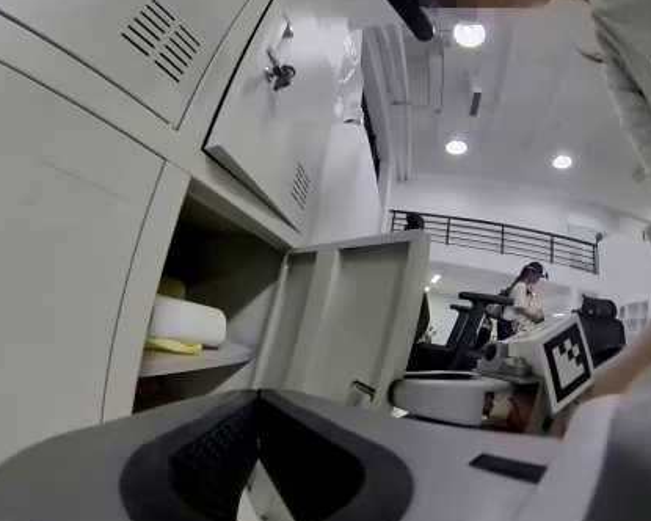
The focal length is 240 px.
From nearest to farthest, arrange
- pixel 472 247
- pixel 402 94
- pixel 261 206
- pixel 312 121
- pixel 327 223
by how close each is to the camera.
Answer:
pixel 261 206, pixel 312 121, pixel 327 223, pixel 402 94, pixel 472 247

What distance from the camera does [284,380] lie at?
35.1 cm

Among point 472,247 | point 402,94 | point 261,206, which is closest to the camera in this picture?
point 261,206

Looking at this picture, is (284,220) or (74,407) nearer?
(74,407)

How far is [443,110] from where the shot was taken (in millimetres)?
4602

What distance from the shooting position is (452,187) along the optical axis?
6232 millimetres

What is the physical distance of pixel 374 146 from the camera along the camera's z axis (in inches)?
222.36

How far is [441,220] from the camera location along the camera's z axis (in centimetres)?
634.8

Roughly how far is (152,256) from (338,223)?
1.315 ft

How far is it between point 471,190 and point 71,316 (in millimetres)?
7416

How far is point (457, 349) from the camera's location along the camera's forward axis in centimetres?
100.1

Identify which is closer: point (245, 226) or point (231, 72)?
point (231, 72)

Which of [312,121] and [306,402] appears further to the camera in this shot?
[312,121]

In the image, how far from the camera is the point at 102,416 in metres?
0.119

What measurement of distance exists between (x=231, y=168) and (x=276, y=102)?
0.132m

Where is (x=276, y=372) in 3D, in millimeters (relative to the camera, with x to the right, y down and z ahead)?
(-74, 188, 366)

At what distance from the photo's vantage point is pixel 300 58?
1.116 ft

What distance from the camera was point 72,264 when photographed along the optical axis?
0.328ft

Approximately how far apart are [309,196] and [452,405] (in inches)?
15.41

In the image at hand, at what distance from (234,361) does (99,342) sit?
283 mm

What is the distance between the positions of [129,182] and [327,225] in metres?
0.410

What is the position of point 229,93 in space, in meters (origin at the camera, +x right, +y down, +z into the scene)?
(-0.094, -0.187, 0.215)

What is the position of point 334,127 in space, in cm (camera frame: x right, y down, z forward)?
(3.6, -33.5, 57.2)
